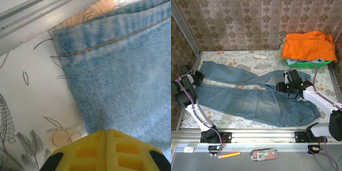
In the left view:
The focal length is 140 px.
In the photo, the metal rail at column 24, row 25 is found to the left of the gripper.
To line up on the metal rail at column 24, row 25, the camera view shows the gripper should go up.
With respect to the fingers, the trousers at column 145, row 82 is located on the right.
In the wrist camera frame, the gripper points at the trousers at column 145, row 82 by going up.
